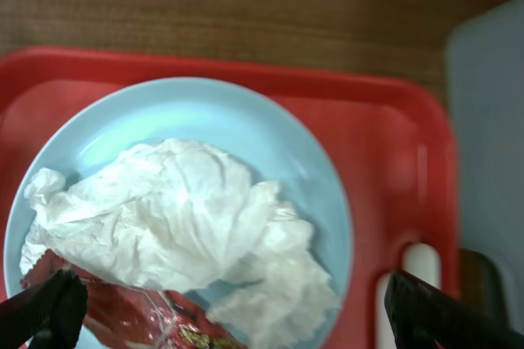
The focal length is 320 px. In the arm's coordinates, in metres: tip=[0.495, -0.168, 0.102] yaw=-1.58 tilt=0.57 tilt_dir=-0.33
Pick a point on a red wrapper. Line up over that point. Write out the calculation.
Red wrapper: pixel (134, 315)
Going straight down, the gripper lands at: (203, 245)
Gap right in the picture: about -0.036 m
Gap up in the picture: about -0.034 m
Picture right, in the arm's axes = (cos(yaw), sin(yaw)) = (cos(-1.58), sin(-1.58)) = (-0.009, -1.000)
Picture up, in the arm's axes = (-sin(yaw), cos(yaw)) = (1.000, -0.009)
Move = gap right * picture right + gap up * picture up = -0.036 * (-0.009, -1.000) + (-0.034) * (1.000, -0.009) = (-0.034, 0.036) m
Goal = tip + move = (0.495, -0.168) + (-0.034, 0.036) = (0.461, -0.132) m
Length of the move = sqrt((-0.034)^2 + 0.036^2) = 0.050 m
Already lined up (within 0.02 m)? 0.050 >= 0.02, so no
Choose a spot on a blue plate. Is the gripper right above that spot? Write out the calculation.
Blue plate: pixel (169, 108)
Going straight down, the gripper lands at: (203, 245)
Gap right in the picture: about -0.022 m
Gap up in the picture: about 0.082 m
Picture right, in the arm's axes = (cos(yaw), sin(yaw)) = (cos(-1.58), sin(-1.58)) = (-0.009, -1.000)
Picture up, in the arm's axes = (-sin(yaw), cos(yaw)) = (1.000, -0.009)
Move = gap right * picture right + gap up * picture up = -0.022 * (-0.009, -1.000) + 0.082 * (1.000, -0.009) = (0.082, 0.021) m
Goal = tip + move = (0.495, -0.168) + (0.082, 0.021) = (0.577, -0.147) m
Length of the move = sqrt(0.082^2 + 0.021^2) = 0.085 m
Lined up (within 0.02 m)? 0.085 >= 0.02, so no
